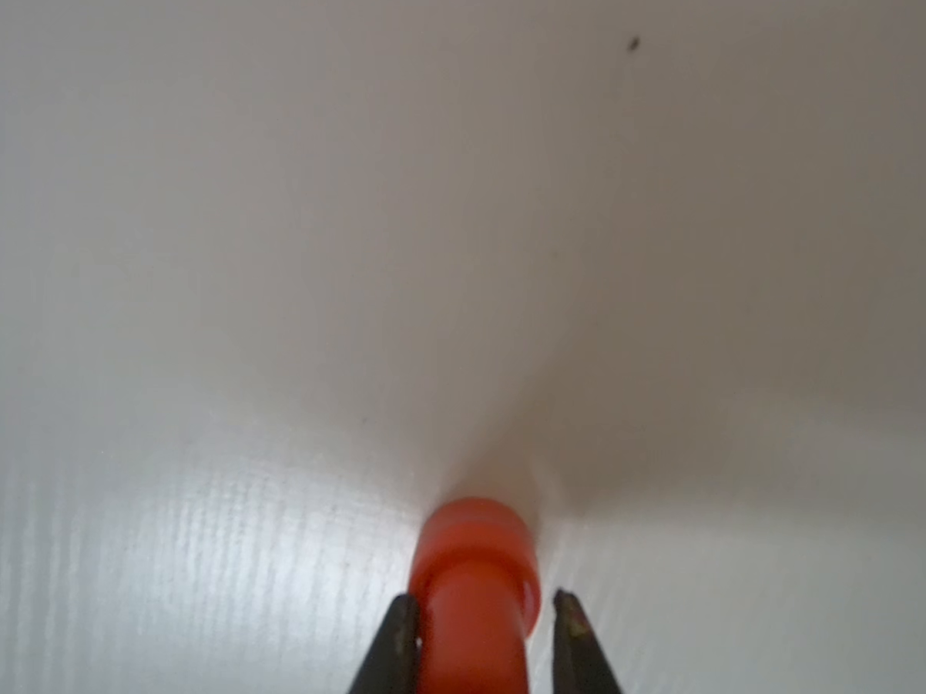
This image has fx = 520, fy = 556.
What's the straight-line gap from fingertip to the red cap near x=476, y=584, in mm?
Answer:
10 millimetres
